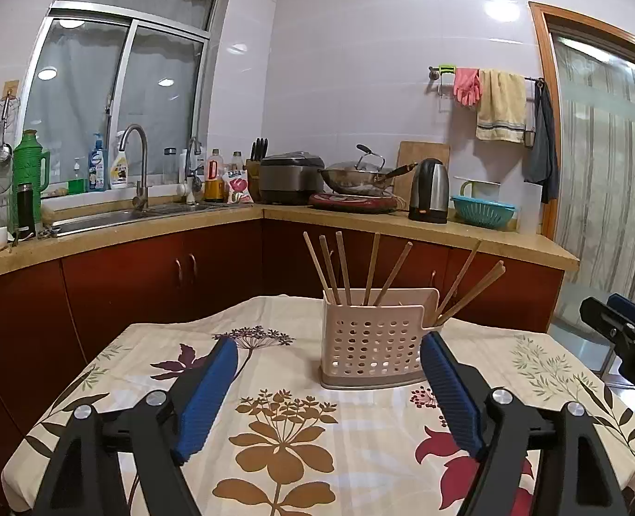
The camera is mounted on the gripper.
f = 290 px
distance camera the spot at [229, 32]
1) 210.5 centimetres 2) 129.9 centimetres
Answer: 2) 129.9 centimetres
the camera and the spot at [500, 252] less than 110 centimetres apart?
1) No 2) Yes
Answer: 2) Yes
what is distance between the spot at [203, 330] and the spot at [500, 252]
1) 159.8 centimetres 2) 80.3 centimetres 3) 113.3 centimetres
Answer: 2) 80.3 centimetres
